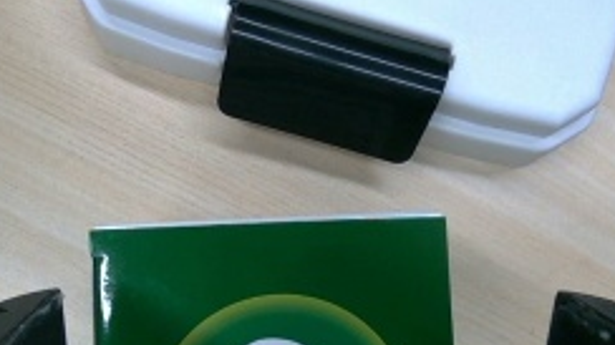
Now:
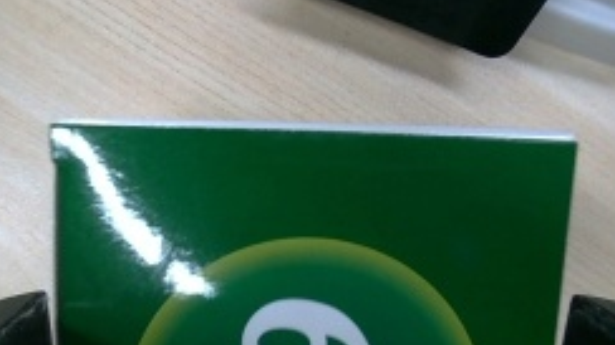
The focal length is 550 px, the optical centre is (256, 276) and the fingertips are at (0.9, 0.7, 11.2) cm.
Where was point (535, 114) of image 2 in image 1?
[439, 201]
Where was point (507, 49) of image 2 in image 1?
[408, 156]
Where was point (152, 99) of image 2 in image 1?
[140, 211]
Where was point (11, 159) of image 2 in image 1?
[25, 267]
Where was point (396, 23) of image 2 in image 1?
[325, 143]
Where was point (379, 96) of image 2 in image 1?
[318, 197]
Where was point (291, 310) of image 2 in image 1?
out of view
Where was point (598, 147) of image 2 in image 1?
[490, 222]
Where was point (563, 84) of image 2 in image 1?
[456, 178]
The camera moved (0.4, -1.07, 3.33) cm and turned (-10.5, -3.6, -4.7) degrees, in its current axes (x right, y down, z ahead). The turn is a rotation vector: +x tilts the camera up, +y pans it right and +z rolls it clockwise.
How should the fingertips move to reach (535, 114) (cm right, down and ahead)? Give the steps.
In image 1: (439, 201)
Lens distortion: small
Corrected for the turn = (439, 201) rotated by (10.5, 3.6, 4.7) degrees = (497, 109)
Shift in x = 497 - 535 = -38 px
Pixels from centre = 497 - 256 = 241 px
Depth = (focal length * move right - pixels from centre * move ahead) / shift = (550 * 0.4 - 241 * 3.33) / (-38) = (220 - 802.53) / (-38) = -582.53 / (-38) = 15.3 cm
Right of the camera = (x - centre x) * depth / focal length = (535 - 256) * 15.3 / 550 = 7.8 cm
Down from the camera = (y - centre y) * depth / focal length = (114 - 276) * 15.3 / 550 = -4.5 cm
From the fingertips = (right, down, depth) - fingertips = (7.8, -4.5, 15.3) - (0.9, 0.7, 11.2) = (6.9, -5.2, 4.1) cm
Between the fingers? no
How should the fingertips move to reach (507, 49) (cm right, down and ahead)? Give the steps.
In image 1: (408, 156)
Lens distortion: small
Corrected for the turn = (408, 156) rotated by (10.5, 3.6, 4.7) degrees = (471, 57)
Shift in x = 471 - 507 = -36 px
Pixels from centre = 471 - 256 = 215 px
Depth = (focal length * move right - pixels from centre * move ahead) / shift = (550 * 0.4 - 215 * 3.33) / (-36) = (220 - 715.95) / (-36) = -495.95 / (-36) = 13.8 cm
Right of the camera = (x - centre x) * depth / focal length = (507 - 256) * 13.8 / 550 = 6.3 cm
Down from the camera = (y - centre y) * depth / focal length = (49 - 276) * 13.8 / 550 = -5.7 cm
From the fingertips = (right, down, depth) - fingertips = (6.3, -5.7, 13.8) - (0.9, 0.7, 11.2) = (5.4, -6.4, 2.6) cm
Between the fingers? no
